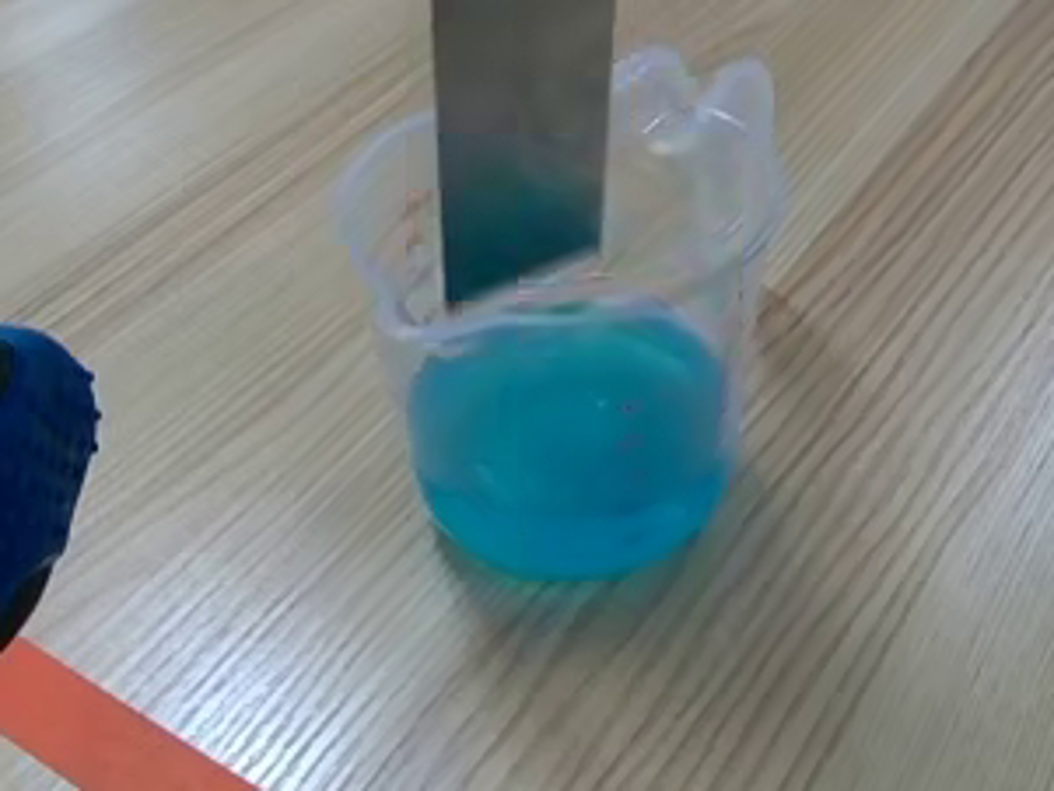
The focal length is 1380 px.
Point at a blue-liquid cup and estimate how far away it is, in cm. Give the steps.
Position in the image: (569, 404)
Edge pixels: (392, 382), (758, 275)
Span in the image = √((758 - 392)² + (382 - 275)²) = 381 px
Real span ≈ 8.0 cm
Depth = focal length × real span / span in the image = 1380 × 8.0 / 381 = 29.0 cm
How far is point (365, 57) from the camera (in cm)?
52.5
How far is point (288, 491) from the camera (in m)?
0.343
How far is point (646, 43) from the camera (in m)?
0.521
